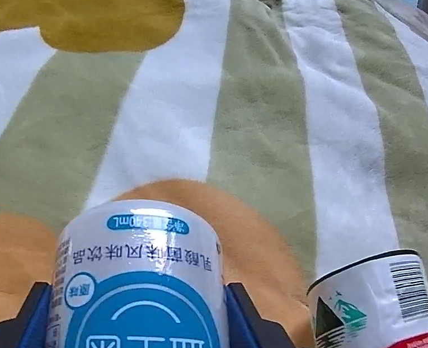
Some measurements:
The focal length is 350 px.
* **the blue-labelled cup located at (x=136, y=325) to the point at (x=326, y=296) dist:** 9.0 cm
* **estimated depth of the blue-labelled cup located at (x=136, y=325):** 7.9 cm
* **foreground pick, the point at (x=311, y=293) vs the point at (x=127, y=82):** The point at (x=311, y=293)
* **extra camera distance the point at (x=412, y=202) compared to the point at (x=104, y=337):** 15.9 cm
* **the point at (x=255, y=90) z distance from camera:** 27.4 cm
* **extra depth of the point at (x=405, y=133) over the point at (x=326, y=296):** 13.2 cm
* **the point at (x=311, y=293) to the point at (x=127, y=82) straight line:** 19.2 cm
